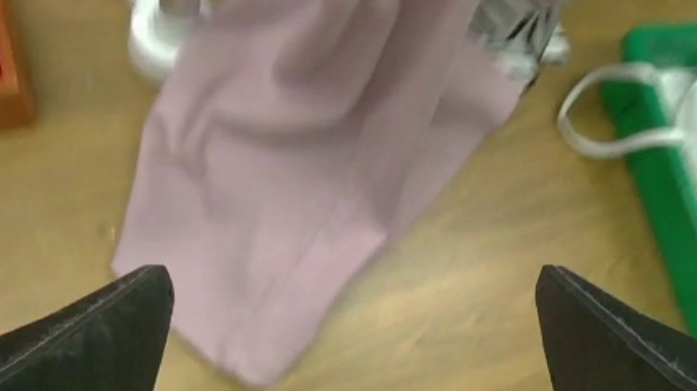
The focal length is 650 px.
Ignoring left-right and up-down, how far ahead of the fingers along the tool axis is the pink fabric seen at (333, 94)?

19.1 cm

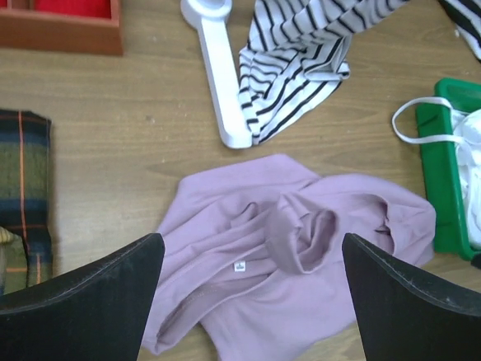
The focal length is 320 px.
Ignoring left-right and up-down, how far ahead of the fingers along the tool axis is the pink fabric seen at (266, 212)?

12.7 cm

